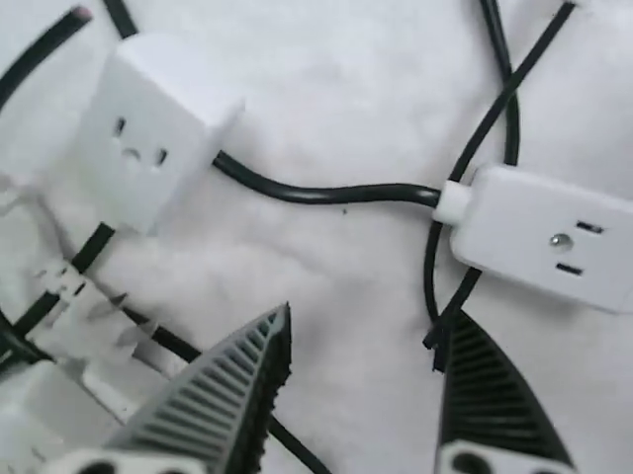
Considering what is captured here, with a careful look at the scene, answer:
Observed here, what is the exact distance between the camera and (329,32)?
123 mm

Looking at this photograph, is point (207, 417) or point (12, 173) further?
point (12, 173)

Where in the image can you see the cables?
(317, 193)

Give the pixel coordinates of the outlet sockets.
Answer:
(137, 148)

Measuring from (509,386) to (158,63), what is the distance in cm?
10.3

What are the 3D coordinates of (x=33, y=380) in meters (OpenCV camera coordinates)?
(-0.092, 0.046, 0.146)

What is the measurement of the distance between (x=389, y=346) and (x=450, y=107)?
8.4 cm

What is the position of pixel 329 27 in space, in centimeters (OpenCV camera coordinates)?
(0.4, -5.8, 12.3)

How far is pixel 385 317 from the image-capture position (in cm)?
15.7

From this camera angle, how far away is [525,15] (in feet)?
0.395

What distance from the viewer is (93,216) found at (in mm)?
145

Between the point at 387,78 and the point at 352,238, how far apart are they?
0.050 meters

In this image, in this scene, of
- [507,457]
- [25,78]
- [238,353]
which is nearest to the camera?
[507,457]

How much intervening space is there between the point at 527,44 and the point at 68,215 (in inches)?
5.80

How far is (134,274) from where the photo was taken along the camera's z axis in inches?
6.04

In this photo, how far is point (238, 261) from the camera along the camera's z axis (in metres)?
0.151

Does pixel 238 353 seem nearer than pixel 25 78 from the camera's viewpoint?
Yes

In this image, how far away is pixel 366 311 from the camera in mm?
156

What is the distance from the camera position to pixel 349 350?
163 millimetres
